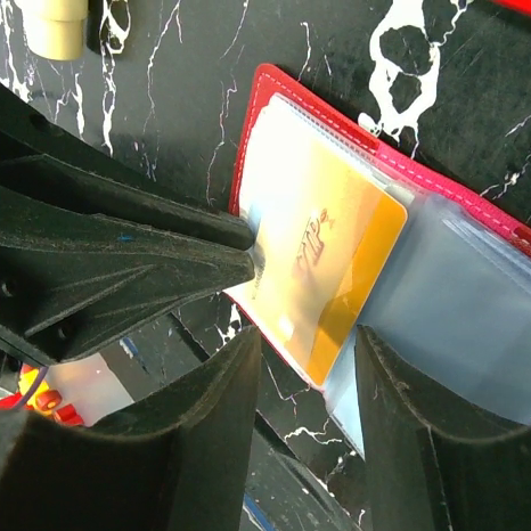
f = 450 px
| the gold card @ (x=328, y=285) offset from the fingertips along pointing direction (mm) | 15 |
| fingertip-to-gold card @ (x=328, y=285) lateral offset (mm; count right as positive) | 7 |
